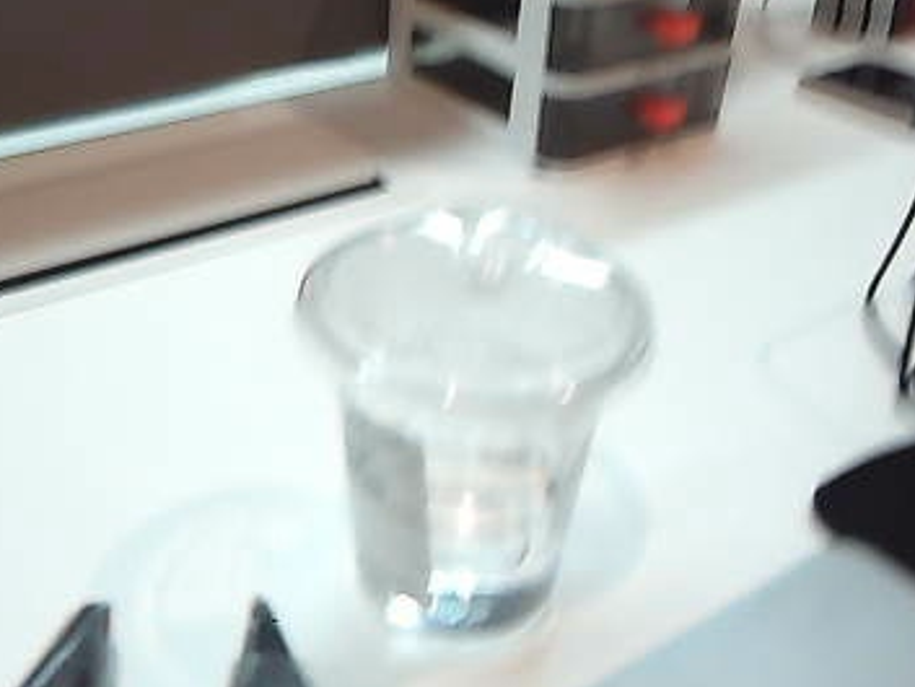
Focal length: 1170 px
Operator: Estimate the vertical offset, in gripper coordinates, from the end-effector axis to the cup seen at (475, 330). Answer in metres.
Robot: Go 0.10 m down.
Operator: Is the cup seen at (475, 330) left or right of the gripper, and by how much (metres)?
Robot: My estimate is 0.05 m right.
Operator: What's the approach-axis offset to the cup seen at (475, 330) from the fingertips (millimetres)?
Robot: Around 185 mm forward.
